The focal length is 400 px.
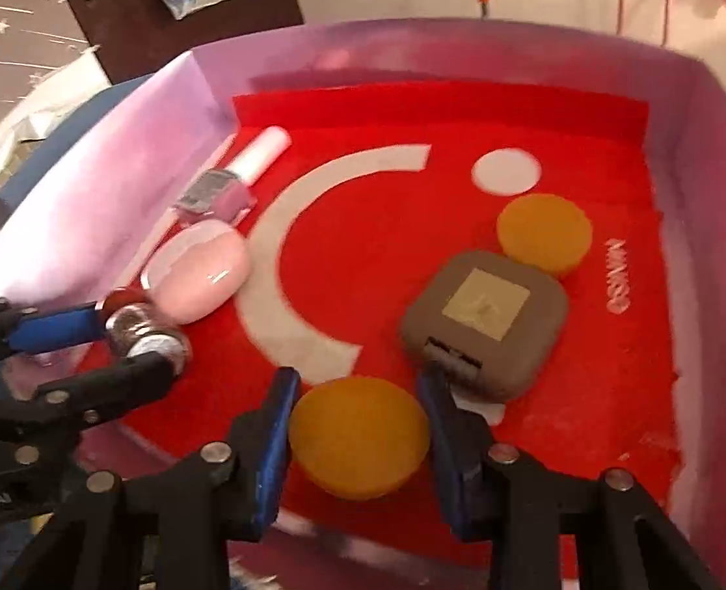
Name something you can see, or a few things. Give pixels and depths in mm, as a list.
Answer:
- brown case [483, 324]: 123 mm
- stiff orange disc [360, 438]: 96 mm

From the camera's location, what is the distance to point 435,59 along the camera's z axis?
0.180 m

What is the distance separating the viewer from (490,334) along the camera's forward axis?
0.121 meters

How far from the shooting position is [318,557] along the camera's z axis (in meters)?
0.107

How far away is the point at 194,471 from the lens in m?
0.069

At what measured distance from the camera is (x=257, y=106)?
234 millimetres

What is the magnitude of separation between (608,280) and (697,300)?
0.142ft

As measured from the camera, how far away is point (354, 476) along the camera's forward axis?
0.291 ft

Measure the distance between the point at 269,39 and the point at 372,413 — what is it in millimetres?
219

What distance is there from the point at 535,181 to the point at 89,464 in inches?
9.77

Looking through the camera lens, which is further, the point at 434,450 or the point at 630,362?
the point at 630,362

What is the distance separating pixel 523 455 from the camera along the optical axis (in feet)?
0.244

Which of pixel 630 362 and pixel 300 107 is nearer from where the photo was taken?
pixel 630 362

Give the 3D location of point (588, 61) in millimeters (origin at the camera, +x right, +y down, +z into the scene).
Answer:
(111, -112, 147)

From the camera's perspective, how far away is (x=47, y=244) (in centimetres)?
17.1

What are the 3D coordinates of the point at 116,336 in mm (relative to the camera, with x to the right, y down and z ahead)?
(-96, 17, 134)

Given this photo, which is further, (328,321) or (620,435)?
(328,321)

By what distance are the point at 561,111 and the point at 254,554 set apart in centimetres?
23.7
